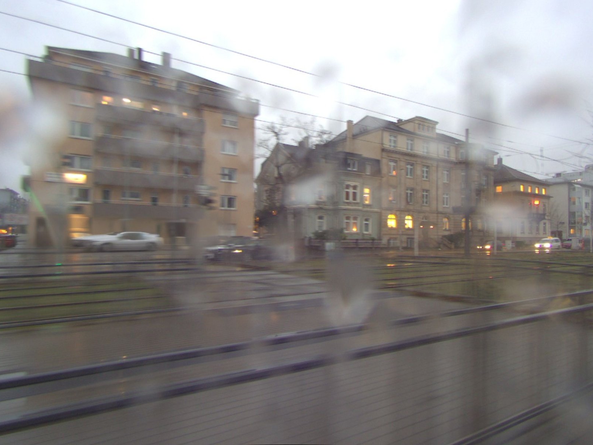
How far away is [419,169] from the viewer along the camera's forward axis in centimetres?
5590

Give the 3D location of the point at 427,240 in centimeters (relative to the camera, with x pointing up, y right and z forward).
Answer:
(-246, 1914, 5353)

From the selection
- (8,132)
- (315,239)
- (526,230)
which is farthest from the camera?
(526,230)

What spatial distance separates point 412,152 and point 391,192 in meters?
6.76

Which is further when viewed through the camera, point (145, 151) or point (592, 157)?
point (145, 151)

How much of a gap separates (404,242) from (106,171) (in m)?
39.9

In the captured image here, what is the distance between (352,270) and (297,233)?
1192 inches

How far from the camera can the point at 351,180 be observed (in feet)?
154

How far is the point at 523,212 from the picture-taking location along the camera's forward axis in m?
72.2

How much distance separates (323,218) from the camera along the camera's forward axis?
45.9m

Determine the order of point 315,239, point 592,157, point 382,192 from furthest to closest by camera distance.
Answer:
1. point 382,192
2. point 315,239
3. point 592,157

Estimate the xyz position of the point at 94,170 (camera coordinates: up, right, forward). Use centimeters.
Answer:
(431, -1726, 3109)

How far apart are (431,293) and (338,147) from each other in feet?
13.1

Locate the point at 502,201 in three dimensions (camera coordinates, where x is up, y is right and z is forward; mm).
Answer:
(3956, 40387, 71878)

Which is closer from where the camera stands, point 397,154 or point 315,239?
point 315,239

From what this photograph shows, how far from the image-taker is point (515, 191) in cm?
7023

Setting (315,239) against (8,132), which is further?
(315,239)

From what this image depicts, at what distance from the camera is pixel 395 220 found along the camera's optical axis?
174 ft

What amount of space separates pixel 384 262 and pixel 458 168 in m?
47.7

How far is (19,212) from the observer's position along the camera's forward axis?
3044cm

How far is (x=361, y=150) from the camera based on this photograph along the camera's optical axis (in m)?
54.3

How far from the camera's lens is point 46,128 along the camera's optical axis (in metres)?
30.6

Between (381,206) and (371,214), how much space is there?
2.23 m
